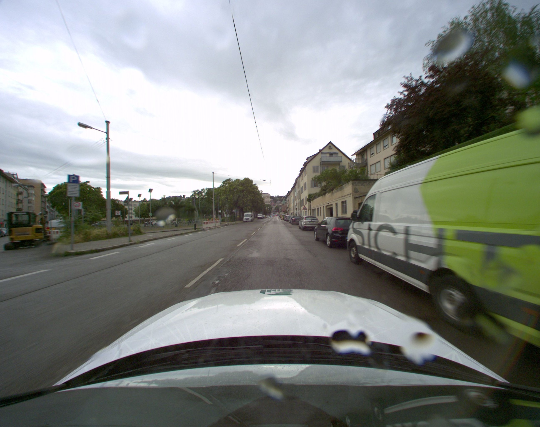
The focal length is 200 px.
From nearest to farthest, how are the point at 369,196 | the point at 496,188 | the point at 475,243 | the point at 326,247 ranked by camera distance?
1. the point at 496,188
2. the point at 475,243
3. the point at 369,196
4. the point at 326,247

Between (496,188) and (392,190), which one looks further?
(392,190)

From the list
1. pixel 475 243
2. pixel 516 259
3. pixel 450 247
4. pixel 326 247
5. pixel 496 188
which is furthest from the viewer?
pixel 326 247

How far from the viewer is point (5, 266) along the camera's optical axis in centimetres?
726

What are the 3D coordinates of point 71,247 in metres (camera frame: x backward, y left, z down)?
(-11.12, 11.12, 1.92)

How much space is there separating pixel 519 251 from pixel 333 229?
7.24 m

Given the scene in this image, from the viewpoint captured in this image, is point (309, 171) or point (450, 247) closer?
point (450, 247)

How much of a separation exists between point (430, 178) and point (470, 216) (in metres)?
0.94

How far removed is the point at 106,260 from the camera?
7.51m

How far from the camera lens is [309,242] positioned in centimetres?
1108

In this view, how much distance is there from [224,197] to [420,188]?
54.6m

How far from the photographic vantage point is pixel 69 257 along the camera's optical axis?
28.3ft

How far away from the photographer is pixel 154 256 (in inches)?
315

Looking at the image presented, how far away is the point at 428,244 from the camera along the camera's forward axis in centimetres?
316

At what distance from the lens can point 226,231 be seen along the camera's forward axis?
808 inches

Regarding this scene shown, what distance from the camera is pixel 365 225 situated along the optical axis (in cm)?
554

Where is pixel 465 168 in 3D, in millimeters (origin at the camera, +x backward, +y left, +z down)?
(-2709, -2565, -574)

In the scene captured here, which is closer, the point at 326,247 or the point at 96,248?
the point at 326,247

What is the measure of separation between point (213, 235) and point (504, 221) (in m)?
16.2

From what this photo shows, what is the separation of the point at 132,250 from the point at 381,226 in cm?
1075

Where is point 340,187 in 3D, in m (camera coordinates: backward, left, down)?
(-22.60, -7.46, -2.69)

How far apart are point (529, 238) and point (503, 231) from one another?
0.21 metres

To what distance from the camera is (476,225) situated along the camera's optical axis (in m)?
2.50
